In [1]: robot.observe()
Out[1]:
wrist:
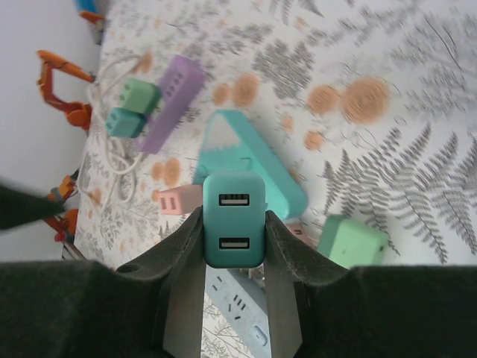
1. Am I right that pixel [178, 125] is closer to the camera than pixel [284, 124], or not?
No
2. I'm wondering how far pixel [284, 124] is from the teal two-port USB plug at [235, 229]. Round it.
Approximately 21 centimetres.
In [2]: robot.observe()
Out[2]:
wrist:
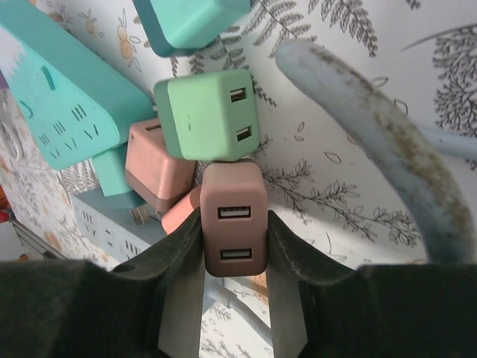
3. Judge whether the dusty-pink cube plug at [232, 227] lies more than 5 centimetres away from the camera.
Yes
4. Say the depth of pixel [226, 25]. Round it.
Estimated at 13 centimetres.
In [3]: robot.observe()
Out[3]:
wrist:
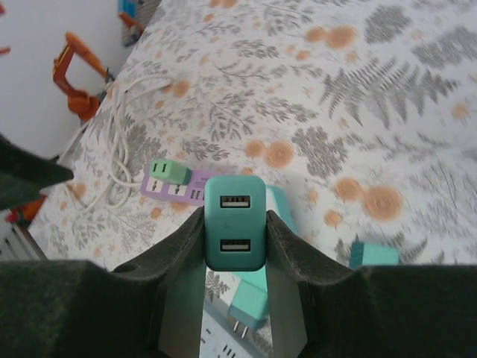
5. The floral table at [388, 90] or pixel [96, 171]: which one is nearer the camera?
The floral table at [388, 90] sits closer.
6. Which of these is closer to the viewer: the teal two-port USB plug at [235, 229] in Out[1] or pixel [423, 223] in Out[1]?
Closer: the teal two-port USB plug at [235, 229] in Out[1]
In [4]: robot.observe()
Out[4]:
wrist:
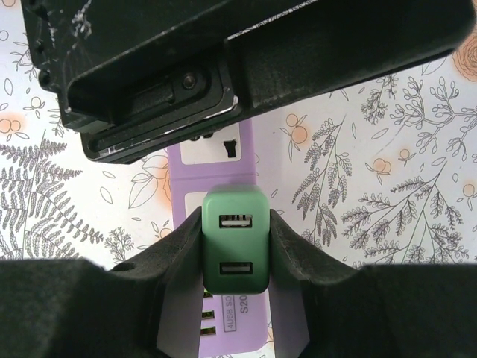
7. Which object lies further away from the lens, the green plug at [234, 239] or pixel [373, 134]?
That's pixel [373, 134].
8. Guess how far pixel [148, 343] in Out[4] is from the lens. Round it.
Roughly 6 centimetres.
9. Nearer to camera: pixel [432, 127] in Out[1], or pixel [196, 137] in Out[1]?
Pixel [432, 127] in Out[1], by the look of it.
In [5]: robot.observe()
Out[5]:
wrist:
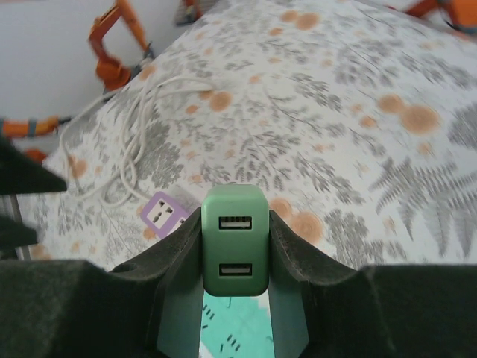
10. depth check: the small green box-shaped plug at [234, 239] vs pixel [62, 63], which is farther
Pixel [62, 63] is further away.
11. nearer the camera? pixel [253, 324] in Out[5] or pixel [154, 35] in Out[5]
Pixel [253, 324] in Out[5] is in front.
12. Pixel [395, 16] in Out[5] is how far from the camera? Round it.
It's 44 centimetres away.
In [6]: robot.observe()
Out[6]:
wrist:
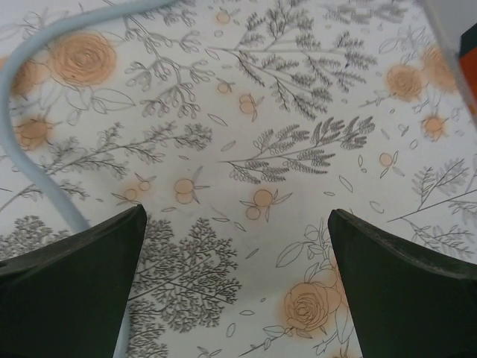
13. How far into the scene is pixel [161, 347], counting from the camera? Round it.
Approximately 15 centimetres.
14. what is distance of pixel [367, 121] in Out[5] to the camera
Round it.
38 centimetres or so.
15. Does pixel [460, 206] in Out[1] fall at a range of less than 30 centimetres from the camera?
Yes
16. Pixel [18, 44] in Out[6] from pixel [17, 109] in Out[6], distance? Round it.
Somewhere around 4 centimetres.
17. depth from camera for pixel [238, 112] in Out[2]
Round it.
I'd estimate 13 centimetres.
